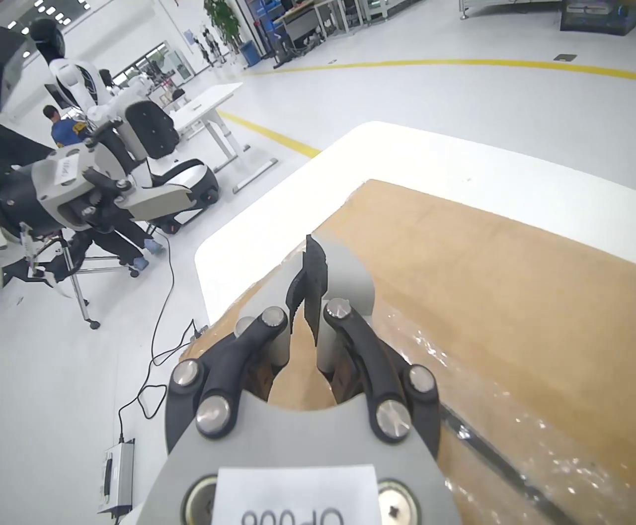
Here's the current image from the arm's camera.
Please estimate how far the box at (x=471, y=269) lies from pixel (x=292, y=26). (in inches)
About 234.9 inches
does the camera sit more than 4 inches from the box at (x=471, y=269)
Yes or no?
Yes
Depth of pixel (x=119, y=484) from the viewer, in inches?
About 34.8 inches
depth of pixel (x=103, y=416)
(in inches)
About 47.3 inches
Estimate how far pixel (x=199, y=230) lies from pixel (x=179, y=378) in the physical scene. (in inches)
About 80.7 inches
